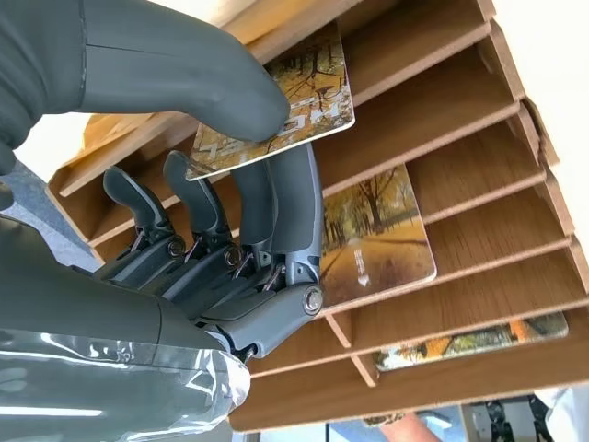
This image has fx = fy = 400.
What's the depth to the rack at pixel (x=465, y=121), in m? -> 0.126 m
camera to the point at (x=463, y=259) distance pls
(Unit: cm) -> 14.6 cm
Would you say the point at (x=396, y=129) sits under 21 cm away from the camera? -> Yes
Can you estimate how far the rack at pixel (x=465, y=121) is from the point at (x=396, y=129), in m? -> 0.024 m
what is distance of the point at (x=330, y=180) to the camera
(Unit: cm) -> 14.4 cm
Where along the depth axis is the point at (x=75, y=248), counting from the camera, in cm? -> 152.1 cm
